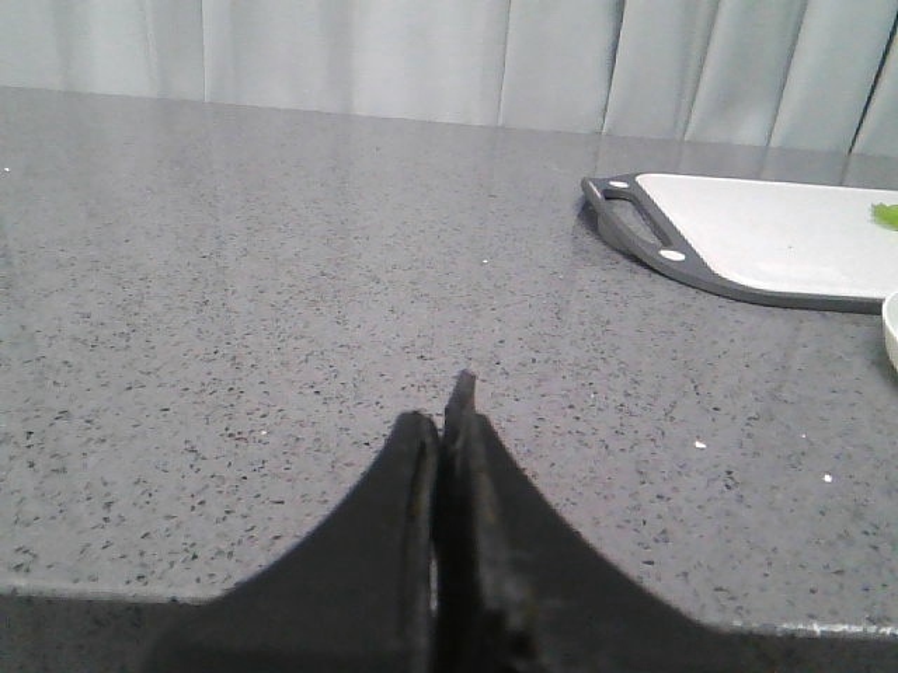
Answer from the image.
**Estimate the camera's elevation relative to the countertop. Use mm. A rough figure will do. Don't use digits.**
one hundred fifty-three millimetres

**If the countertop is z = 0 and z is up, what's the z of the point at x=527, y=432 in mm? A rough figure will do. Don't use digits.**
zero millimetres

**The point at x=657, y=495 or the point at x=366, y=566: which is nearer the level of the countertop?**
the point at x=657, y=495

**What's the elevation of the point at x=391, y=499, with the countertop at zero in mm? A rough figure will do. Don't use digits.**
ninety-one millimetres

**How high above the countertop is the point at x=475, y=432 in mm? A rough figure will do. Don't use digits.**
eighty-six millimetres

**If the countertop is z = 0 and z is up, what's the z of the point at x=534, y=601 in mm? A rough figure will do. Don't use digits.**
ninety-nine millimetres

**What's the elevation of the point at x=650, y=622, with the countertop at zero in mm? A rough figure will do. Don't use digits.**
one hundred millimetres

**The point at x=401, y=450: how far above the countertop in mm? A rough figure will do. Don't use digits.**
eighty-six millimetres

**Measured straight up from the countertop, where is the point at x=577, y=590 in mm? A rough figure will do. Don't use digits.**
ninety-eight millimetres

